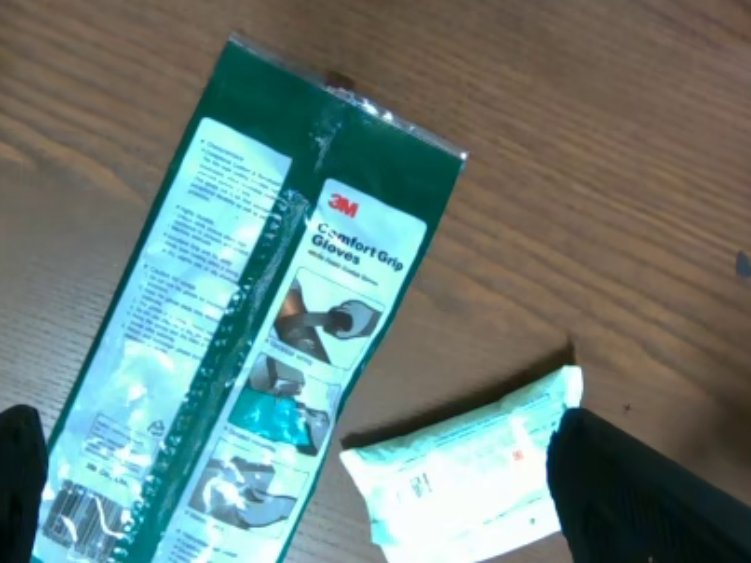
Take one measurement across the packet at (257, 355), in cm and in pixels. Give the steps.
Actual size: about 13.0 cm
Endpoints: (118, 292), (347, 396)
Apparent size = sqrt((347 - 118)^2 + (396 - 292)^2) = 252 px
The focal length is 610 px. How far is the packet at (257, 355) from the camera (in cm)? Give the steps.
Distance from the camera = focal length * actual size / apparent size = 610 * 13.0 / 252 = 31.5 cm
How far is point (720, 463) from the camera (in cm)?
34.4
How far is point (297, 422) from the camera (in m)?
0.30
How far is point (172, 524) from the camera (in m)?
0.30
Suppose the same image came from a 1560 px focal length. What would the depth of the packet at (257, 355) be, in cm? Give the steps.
Distance from the camera = focal length * actual size / apparent size = 1560 * 13.0 / 252 = 80.5 cm
